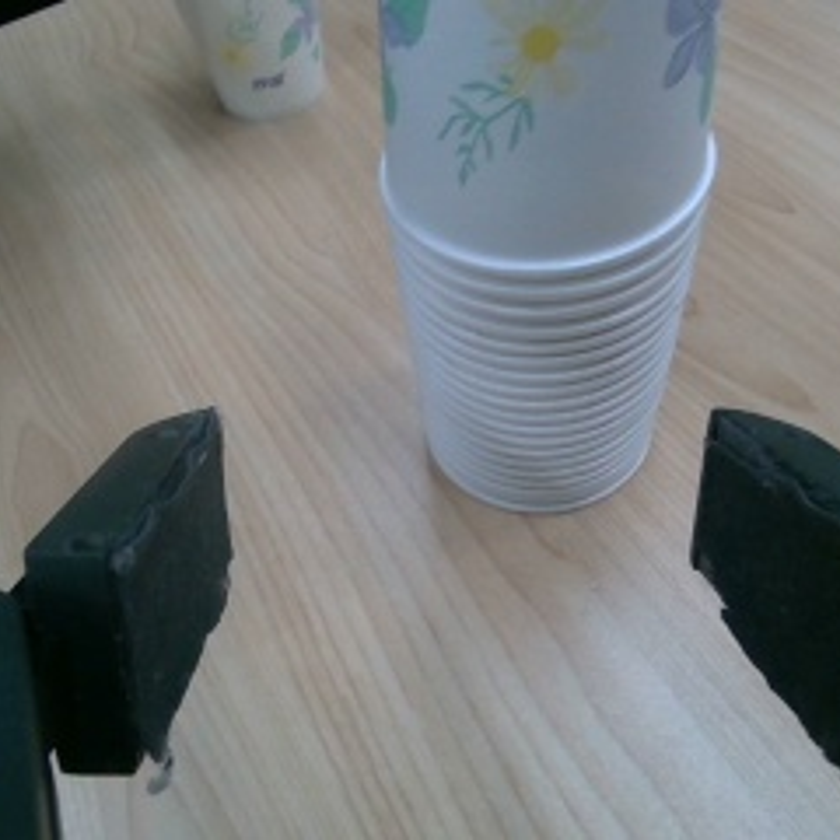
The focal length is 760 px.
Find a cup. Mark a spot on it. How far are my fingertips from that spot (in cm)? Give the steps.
Where the fingertips would meet: pixel (461, 463), depth: about 11.2 cm
Cup: pixel (257, 36), depth: about 33.0 cm
Forward = object depth - fingertip depth = 33.0 - 11.2 = 21.8 cm
Right of the fingertips: about -7.1 cm
Down from the fingertips: about -17.3 cm
Straight-line distance = sqrt(forward^2 + right^2 + down^2) = sqrt(21.8^2 + (-7.1)^2 + (-17.3)^2) = 28.7 cm
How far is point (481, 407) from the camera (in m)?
0.192
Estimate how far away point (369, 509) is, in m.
0.238
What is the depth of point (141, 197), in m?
0.345
